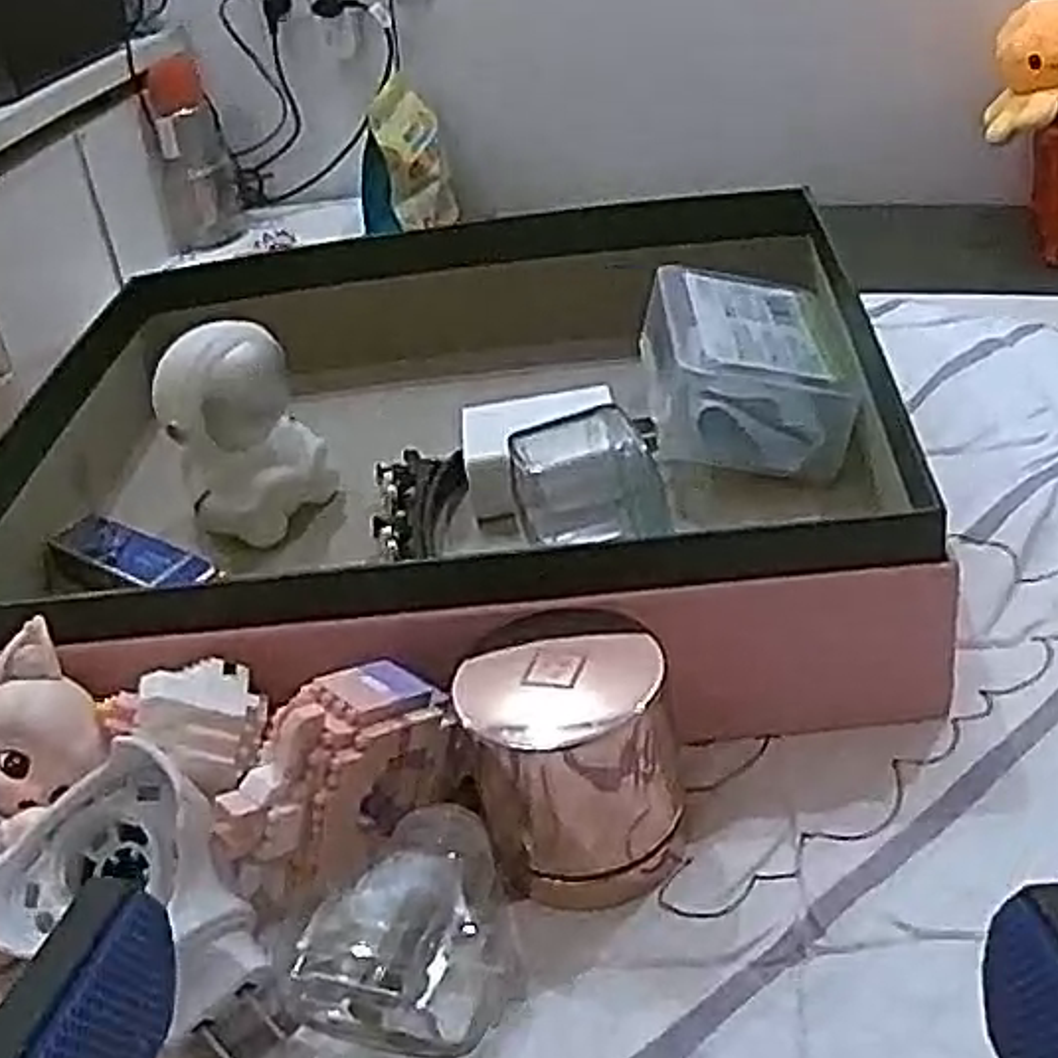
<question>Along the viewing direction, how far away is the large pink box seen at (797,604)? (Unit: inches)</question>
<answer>10.8 in, roughly.</answer>
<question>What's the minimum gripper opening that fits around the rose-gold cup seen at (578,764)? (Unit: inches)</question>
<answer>1.7 in</answer>
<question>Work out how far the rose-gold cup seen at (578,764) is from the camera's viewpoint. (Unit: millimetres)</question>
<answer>That's 240 mm.</answer>
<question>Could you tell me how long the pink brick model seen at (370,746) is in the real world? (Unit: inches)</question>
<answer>It's 2.3 in long.</answer>
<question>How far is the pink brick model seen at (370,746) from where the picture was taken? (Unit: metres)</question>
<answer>The depth is 0.251 m.</answer>
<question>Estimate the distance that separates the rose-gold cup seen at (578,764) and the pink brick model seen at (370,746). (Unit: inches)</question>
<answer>Roughly 1.7 in.</answer>
